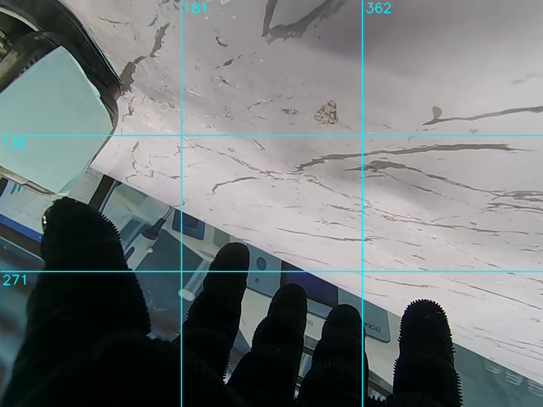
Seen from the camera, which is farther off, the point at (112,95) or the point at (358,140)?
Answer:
The point at (112,95).
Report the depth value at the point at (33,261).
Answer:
718 mm.
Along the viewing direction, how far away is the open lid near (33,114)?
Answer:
141 mm.
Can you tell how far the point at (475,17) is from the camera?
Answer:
73 mm.
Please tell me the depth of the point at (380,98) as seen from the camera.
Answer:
108 mm.
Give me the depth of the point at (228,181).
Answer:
271 mm.
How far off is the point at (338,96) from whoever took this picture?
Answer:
116 mm.
